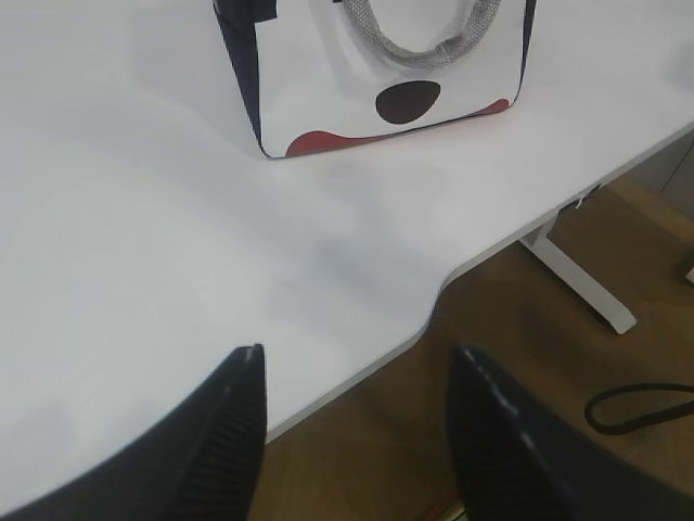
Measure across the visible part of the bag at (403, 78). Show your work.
Real size ≈ 25.1 cm
Edge pixels: (238, 78), (522, 78)
Apparent size = 522 − 238 = 284 px
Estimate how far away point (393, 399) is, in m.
1.054
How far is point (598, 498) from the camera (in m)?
0.065
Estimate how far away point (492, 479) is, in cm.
9.0
